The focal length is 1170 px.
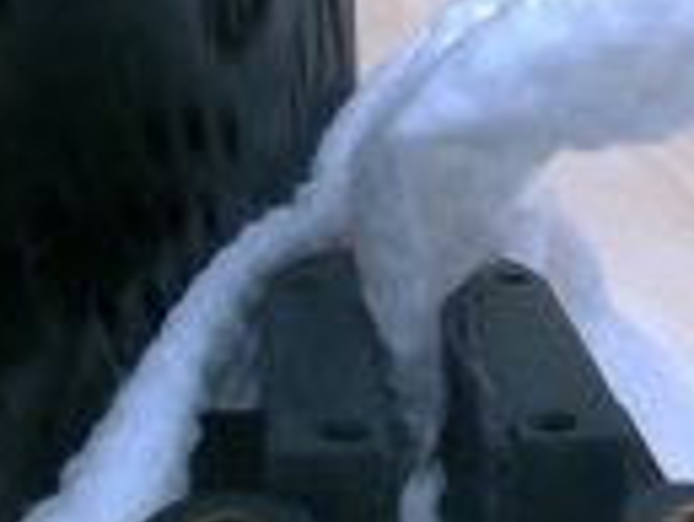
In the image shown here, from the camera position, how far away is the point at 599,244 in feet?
0.678

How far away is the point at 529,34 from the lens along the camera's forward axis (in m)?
0.088

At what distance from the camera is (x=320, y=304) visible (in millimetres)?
96

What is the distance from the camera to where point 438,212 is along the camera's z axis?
3.77 inches

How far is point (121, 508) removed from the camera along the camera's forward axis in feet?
0.303

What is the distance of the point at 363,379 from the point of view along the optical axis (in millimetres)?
84

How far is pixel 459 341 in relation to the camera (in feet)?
0.297

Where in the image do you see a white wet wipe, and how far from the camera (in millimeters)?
[610, 13], 85 millimeters

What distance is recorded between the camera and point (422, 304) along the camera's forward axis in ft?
0.319

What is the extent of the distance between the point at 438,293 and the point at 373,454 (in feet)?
0.081

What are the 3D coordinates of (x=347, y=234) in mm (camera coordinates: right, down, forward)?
(0, -2, 110)

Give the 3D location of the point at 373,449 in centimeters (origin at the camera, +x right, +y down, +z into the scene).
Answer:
(0.2, 1.2, 7.6)
